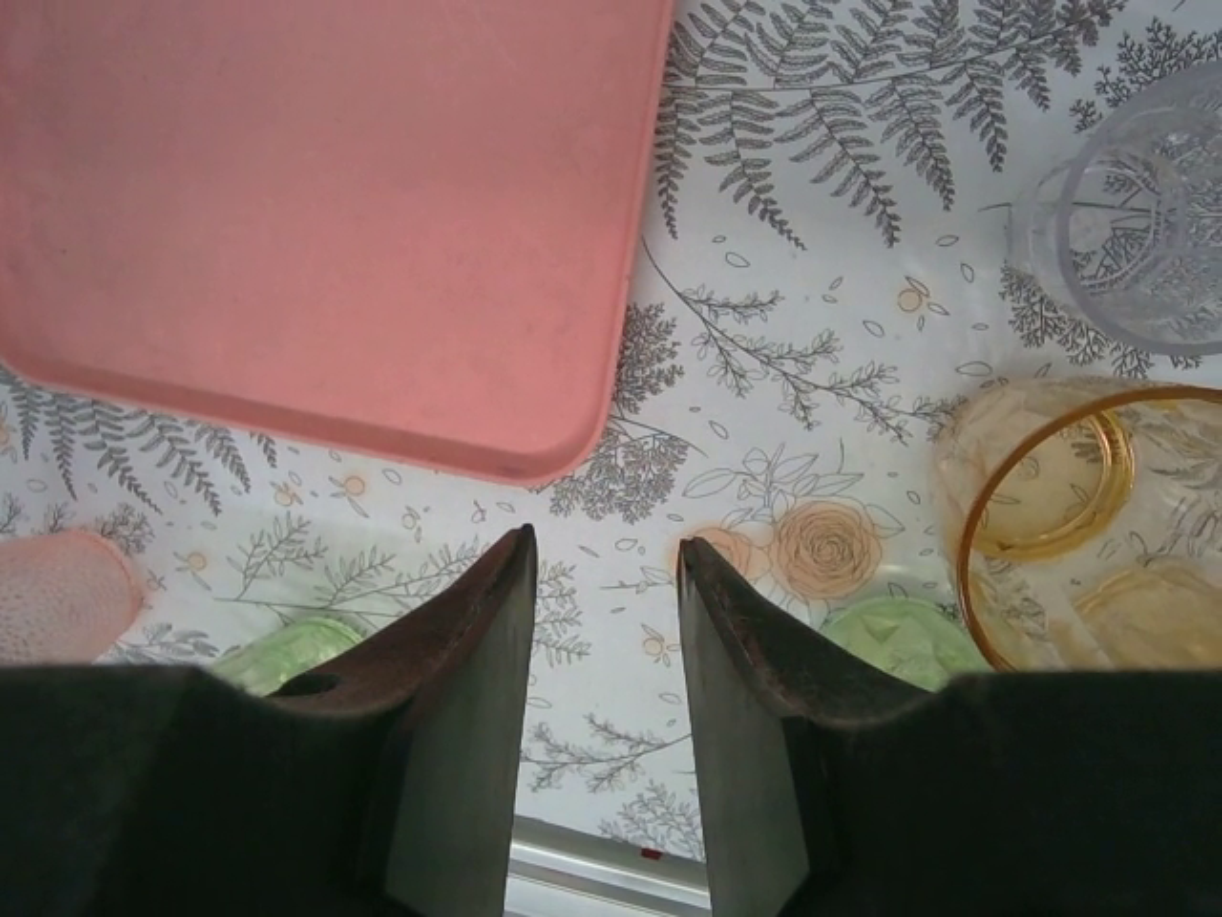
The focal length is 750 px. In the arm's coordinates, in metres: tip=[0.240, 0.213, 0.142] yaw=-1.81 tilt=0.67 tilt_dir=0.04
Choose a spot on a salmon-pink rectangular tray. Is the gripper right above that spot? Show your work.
Salmon-pink rectangular tray: at (325, 220)
Spot straight below the gripper: (688, 429)
Gap right in the picture ~ -0.134 m
Gap up in the picture ~ 0.074 m
Picture right, in the arm's axes = (cos(yaw), sin(yaw)) = (cos(-1.81), sin(-1.81)) = (-0.237, -0.972)
Picture up, in the arm's axes = (-sin(yaw), cos(yaw)) = (0.972, -0.237)
Move = gap right * picture right + gap up * picture up = -0.134 * (-0.237, -0.972) + 0.074 * (0.972, -0.237) = (0.104, 0.113) m
New position = tip + move = (0.240, 0.213) + (0.104, 0.113) = (0.344, 0.326) m
Distance to move = sqrt(0.104**2 + 0.113**2) = 0.154 m
Lined up (within 0.02 m)? 0.154 >= 0.02, so no
